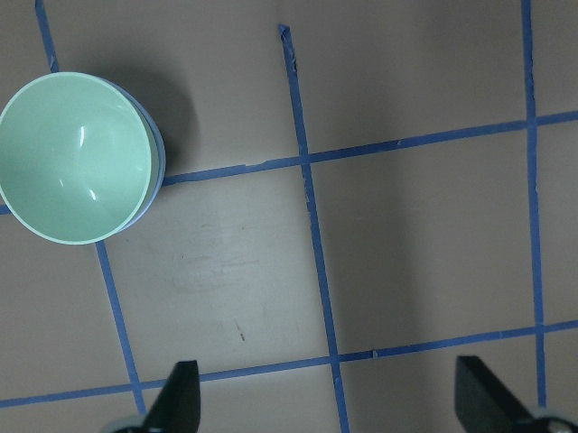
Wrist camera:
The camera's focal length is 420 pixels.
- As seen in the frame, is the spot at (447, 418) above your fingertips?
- no
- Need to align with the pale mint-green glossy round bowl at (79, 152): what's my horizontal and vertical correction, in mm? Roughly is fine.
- left: 237 millimeters; up: 94 millimeters
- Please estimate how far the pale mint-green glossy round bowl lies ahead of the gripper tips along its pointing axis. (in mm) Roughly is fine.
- 288 millimeters
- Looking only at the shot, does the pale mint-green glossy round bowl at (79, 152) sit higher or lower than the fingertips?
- higher
